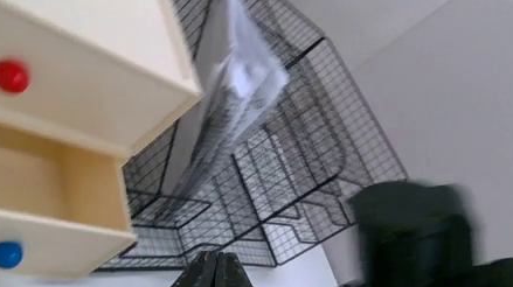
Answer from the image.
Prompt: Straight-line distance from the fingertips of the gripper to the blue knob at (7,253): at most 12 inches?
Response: Yes.

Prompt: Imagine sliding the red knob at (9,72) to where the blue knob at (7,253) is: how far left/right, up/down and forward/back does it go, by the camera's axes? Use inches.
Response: Left 0.8 inches / down 4.0 inches / forward 1.5 inches.

